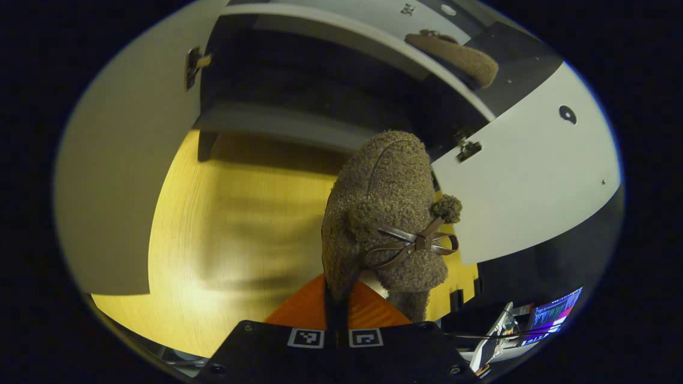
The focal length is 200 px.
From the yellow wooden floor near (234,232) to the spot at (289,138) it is 188 mm.
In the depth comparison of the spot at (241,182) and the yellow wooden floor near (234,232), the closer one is the yellow wooden floor near (234,232).
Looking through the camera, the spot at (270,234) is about 290 mm away.
